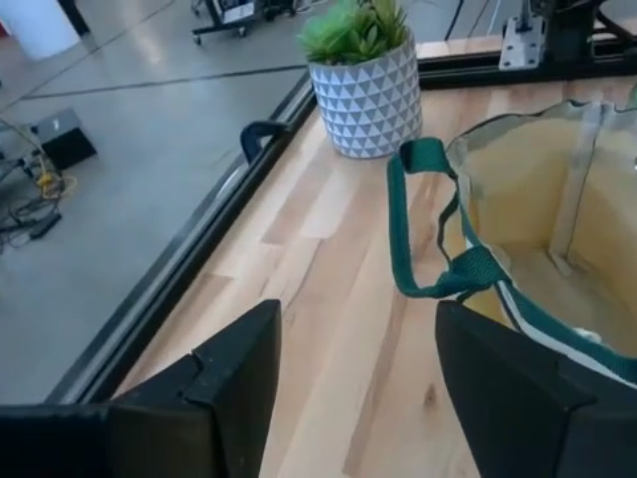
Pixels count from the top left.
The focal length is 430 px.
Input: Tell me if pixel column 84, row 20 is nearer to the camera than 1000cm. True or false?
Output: True.
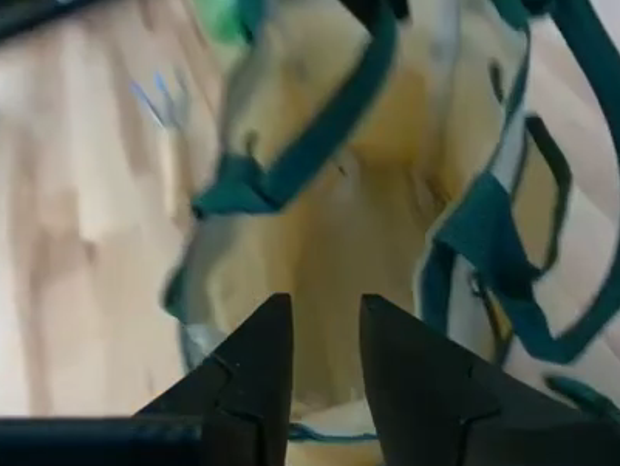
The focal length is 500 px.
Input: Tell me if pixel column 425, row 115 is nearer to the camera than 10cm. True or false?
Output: False.
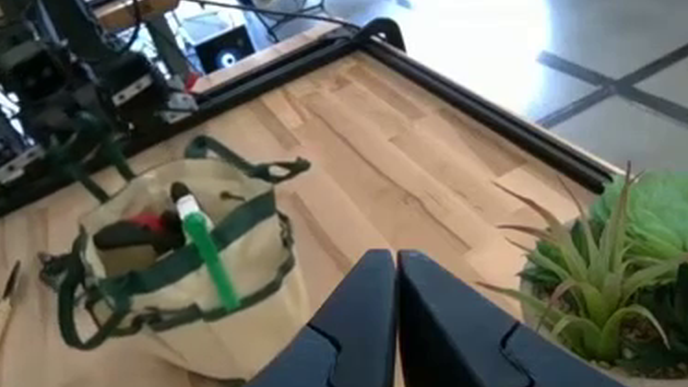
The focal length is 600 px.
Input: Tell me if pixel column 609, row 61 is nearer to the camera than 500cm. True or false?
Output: True.
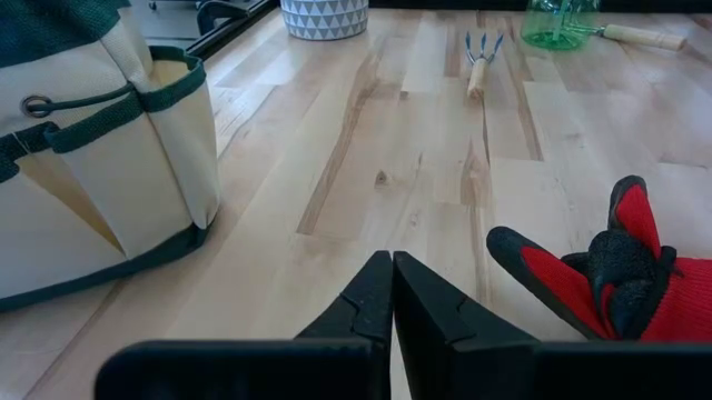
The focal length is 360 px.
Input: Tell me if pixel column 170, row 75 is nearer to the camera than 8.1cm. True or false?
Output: False.
